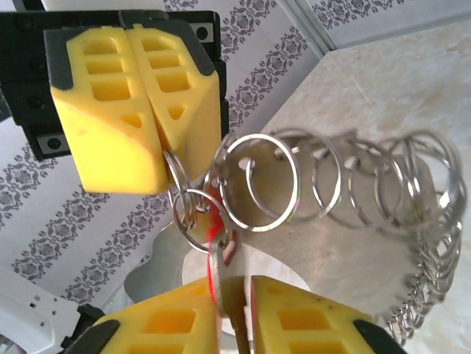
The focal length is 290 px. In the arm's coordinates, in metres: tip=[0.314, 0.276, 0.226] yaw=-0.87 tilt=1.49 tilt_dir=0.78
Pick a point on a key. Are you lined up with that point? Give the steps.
Key: at (219, 284)
Spot straight below the gripper: below the image
Offset right in the image ≈ 0.010 m
Offset up in the image ≈ -0.013 m (measured in the arm's xy plane; from this camera angle, the point appears above the landing spot)
Image right, in the arm's axes = (cos(yaw), sin(yaw)) = (cos(-0.87), sin(-0.87)) = (0.645, -0.764)
Image up, in the arm's axes = (-sin(yaw), cos(yaw)) = (0.764, 0.645)
Move = offset right · image right + offset up · image up = 0.010 · (0.645, -0.764) + (-0.013) · (0.764, 0.645) = (-0.003, -0.016) m
New position = tip + move = (0.314, 0.276) + (-0.003, -0.016) = (0.311, 0.260) m
Distance to move = √((-0.003)² + (-0.016)²) = 0.016 m
Lined up (within 0.02 m)? 0.016 < 0.02, so yes
